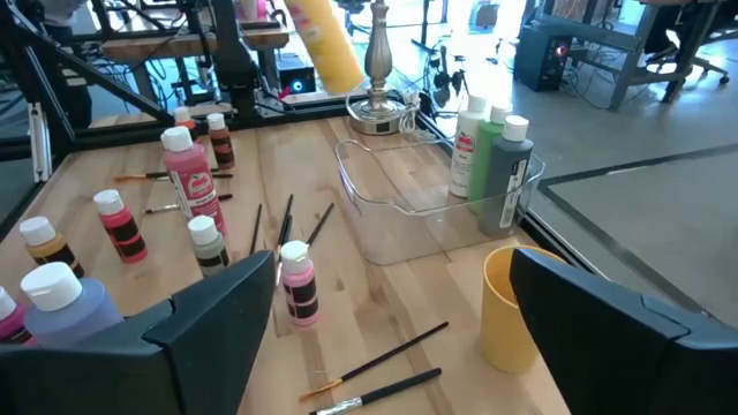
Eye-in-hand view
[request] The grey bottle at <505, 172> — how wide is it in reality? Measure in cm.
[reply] 4.4 centimetres
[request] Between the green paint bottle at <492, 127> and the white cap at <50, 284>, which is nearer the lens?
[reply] the white cap
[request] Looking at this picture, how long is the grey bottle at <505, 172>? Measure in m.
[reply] 0.165 metres
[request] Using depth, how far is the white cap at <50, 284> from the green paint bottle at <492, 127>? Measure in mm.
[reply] 472 millimetres
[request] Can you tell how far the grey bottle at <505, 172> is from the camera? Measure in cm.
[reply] 46.5 centimetres
